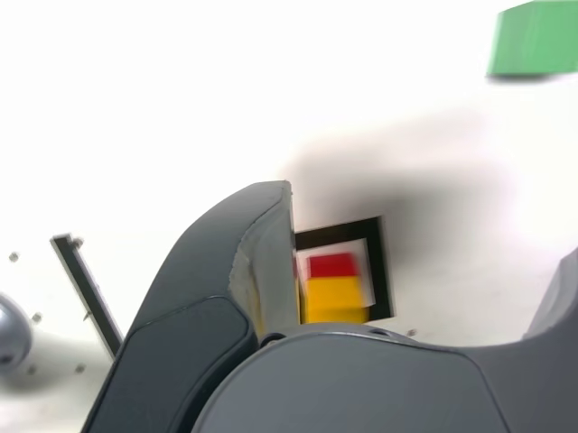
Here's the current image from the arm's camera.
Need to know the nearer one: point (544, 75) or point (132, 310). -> point (544, 75)
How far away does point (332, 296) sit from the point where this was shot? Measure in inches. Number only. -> 10.2
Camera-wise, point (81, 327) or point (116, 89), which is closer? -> point (116, 89)
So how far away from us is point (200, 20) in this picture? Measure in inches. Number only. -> 9.7
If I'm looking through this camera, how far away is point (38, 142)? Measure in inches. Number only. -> 11.0
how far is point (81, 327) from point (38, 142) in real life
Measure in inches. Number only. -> 7.1
